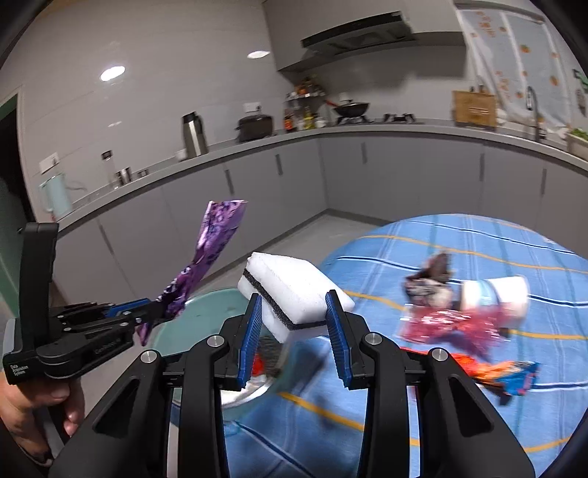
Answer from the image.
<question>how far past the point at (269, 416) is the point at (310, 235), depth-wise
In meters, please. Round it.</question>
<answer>Just about 1.57 metres.</answer>
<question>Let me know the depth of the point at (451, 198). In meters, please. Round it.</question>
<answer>Close to 1.14 metres.</answer>
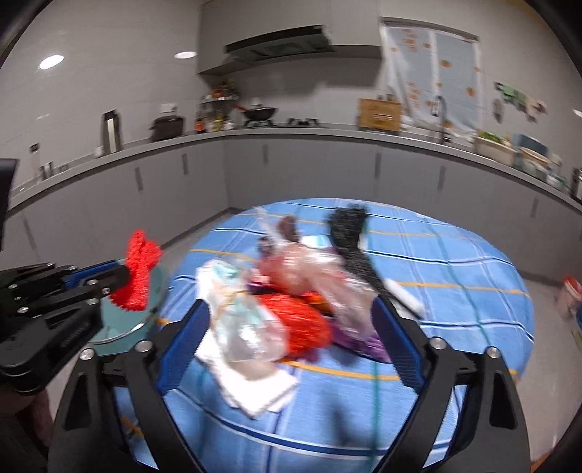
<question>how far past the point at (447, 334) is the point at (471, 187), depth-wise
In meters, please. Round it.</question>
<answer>Just about 0.85 metres.</answer>
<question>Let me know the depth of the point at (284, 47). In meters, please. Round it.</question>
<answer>Close to 1.44 metres.</answer>
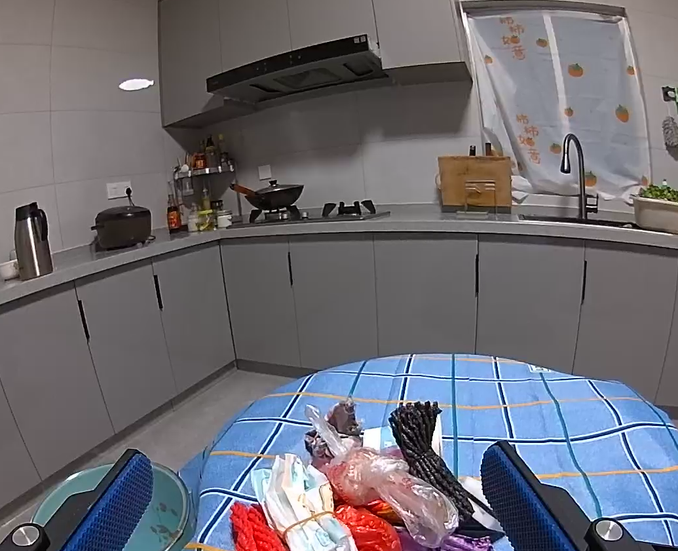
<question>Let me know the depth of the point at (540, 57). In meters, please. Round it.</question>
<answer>Close to 1.77 metres.</answer>
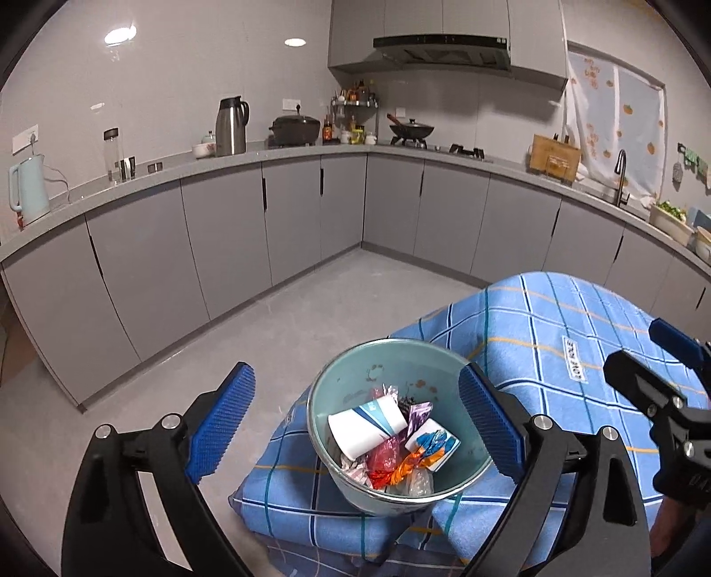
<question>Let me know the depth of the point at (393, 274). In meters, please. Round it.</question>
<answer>Close to 1.76 metres.</answer>
